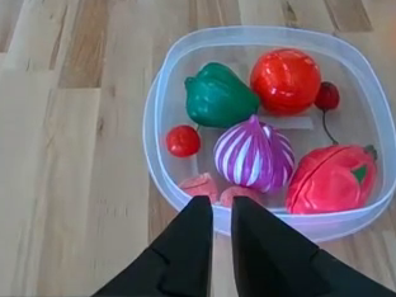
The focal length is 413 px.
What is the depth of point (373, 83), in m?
0.366
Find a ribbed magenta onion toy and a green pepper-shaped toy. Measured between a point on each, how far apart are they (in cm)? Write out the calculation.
Ribbed magenta onion toy: at (254, 152), depth: about 28.2 cm
Green pepper-shaped toy: at (218, 94), depth: about 30.8 cm
Gap in the image plane: about 4.9 cm
Depth gap = 30.8 - 28.2 = 2.6 cm
Total distance = sqrt(gap in the image plane^2 + depth gap^2) = sqrt(4.9^2 + 2.6^2) = 5.5 cm
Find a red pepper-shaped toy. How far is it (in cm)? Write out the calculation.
Position in the image: (333, 179)
Edges: (292, 179), (375, 179)
Size in pixels = 375 - 292 = 83 px
True size: about 5.4 cm
Depth = focal length * true size / size in pixels = 413 * 5.4 / 83 = 26.9 cm
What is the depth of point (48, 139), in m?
0.334
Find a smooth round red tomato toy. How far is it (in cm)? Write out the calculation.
Position in the image: (286, 79)
Edges: (254, 90), (321, 73)
Size in pixels = sqrt((321 - 254)^2 + (90 - 73)^2) = 69 px
True size: about 5.3 cm
Depth = focal length * true size / size in pixels = 413 * 5.3 / 69 = 31.7 cm
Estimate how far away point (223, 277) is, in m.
0.280
